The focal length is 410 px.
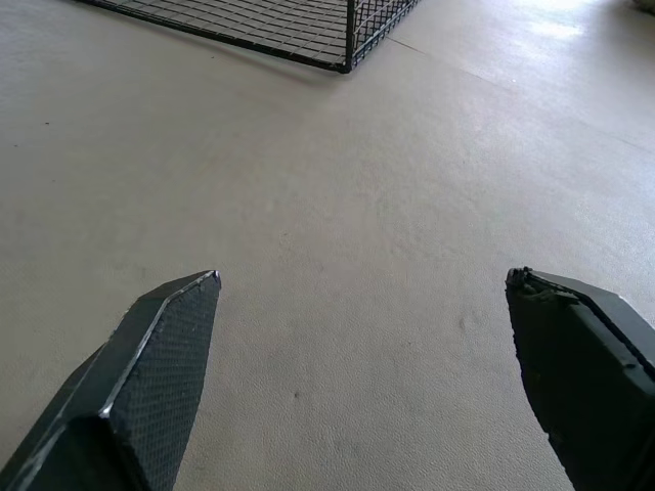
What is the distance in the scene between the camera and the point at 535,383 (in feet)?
0.27

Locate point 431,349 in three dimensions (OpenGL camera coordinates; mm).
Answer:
(33, -32, -124)

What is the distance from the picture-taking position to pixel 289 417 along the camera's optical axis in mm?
107

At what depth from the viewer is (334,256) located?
0.483 ft

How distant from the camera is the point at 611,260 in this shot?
0.16 metres

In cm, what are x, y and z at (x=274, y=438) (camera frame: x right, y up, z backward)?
(-1.2, -5.0, -10.4)

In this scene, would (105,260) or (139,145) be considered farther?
(139,145)

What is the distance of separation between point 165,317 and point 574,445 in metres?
0.08

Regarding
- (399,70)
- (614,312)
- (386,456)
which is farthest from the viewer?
(399,70)

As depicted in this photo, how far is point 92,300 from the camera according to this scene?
4.94 inches

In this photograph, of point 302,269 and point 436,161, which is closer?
point 302,269

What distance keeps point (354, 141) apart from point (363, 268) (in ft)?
0.26

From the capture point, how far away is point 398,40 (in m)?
0.28

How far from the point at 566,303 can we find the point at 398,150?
132mm

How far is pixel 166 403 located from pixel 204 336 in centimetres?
2.1

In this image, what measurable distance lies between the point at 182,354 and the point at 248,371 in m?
0.04

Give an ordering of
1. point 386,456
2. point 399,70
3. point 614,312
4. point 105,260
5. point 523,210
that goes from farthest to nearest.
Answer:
point 399,70 → point 523,210 → point 105,260 → point 386,456 → point 614,312

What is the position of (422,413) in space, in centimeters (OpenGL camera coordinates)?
(2.7, -4.6, -11.0)

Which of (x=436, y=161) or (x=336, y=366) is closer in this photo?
(x=336, y=366)

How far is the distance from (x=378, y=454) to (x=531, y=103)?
0.22m

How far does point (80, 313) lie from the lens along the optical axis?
0.12 meters

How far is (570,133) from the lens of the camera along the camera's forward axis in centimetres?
21.9

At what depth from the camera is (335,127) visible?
0.668 ft
